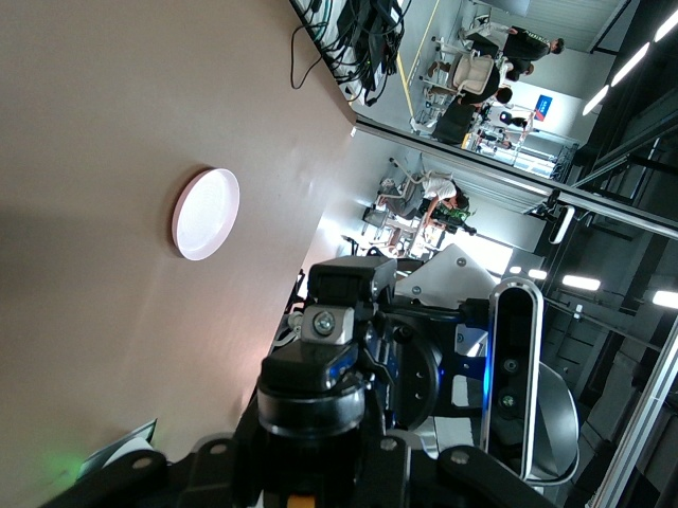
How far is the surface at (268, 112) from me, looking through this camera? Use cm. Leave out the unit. 86.9
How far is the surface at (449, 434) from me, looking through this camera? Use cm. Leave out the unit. 26.4
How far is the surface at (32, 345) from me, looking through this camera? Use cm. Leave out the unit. 54.2
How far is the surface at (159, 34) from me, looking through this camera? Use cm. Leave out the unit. 54.1
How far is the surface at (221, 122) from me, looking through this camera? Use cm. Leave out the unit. 73.4
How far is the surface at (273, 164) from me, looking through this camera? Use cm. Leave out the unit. 98.4
